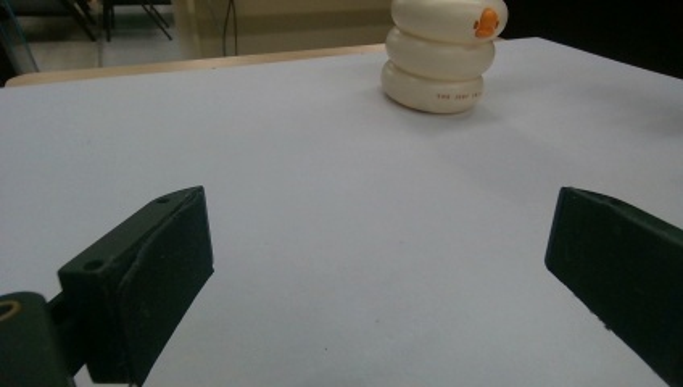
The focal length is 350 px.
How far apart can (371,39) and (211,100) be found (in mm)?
1505

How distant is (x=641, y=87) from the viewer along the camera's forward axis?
0.46 meters

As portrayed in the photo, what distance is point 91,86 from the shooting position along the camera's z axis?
32.8 cm

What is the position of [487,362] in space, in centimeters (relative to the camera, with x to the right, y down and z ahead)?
(6.1, 7.1, 14.7)

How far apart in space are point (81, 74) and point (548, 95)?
53.8cm

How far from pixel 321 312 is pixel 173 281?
9.6 cm

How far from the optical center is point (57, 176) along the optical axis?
219mm

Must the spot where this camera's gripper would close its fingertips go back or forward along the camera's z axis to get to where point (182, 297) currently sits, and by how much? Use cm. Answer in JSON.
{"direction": "back", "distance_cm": 3.3}

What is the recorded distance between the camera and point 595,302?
80 mm

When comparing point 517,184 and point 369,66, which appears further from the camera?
point 369,66

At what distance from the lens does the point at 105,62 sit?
2.34 meters

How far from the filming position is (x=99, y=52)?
248.1 cm

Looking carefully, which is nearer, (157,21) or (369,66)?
(369,66)

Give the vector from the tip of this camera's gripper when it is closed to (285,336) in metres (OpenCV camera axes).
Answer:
(-0.034, 0.059, 0.037)

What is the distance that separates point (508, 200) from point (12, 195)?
308 mm

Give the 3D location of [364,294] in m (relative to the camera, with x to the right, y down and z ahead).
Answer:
(0.011, 0.048, 0.169)

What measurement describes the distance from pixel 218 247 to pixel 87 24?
352.4cm

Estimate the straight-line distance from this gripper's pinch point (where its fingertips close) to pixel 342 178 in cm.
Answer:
13.3

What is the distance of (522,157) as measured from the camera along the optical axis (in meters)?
0.29

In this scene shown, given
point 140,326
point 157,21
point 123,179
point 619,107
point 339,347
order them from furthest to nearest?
point 157,21 > point 619,107 > point 123,179 > point 339,347 > point 140,326

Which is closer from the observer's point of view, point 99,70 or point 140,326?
point 140,326

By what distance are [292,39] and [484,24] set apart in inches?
54.72

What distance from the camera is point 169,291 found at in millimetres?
73

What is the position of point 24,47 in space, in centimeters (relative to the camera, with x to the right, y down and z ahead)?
(-129.9, -60.0, 142.7)

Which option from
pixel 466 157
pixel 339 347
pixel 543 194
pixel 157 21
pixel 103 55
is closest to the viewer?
pixel 339 347

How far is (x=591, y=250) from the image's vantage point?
82 mm

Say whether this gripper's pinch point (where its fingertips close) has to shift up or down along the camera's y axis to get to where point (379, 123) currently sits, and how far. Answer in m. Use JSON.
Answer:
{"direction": "up", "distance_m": 0.065}
